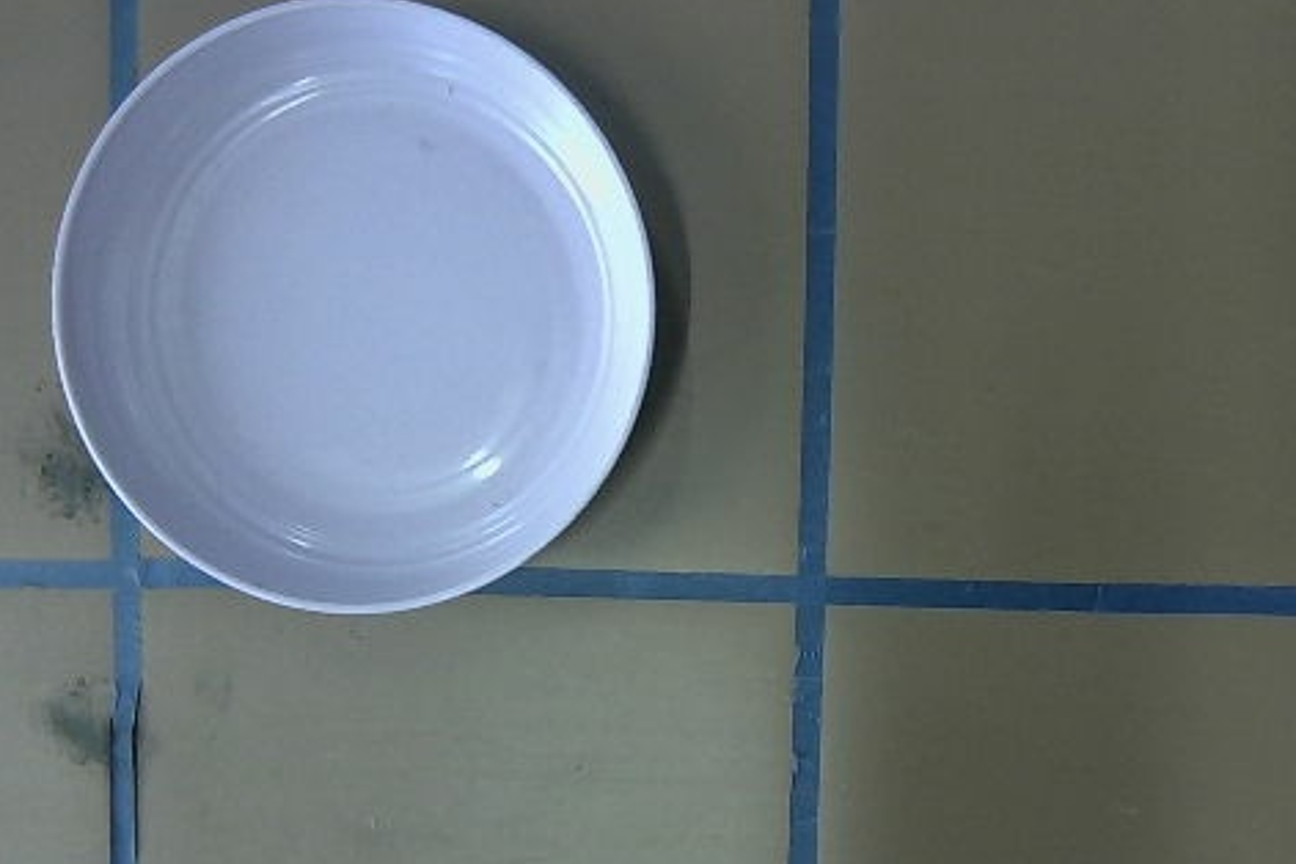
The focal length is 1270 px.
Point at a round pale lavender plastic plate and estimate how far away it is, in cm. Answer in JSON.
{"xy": [356, 273], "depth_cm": 43.2}
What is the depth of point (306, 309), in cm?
43.3
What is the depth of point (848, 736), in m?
0.437
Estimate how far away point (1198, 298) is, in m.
0.425
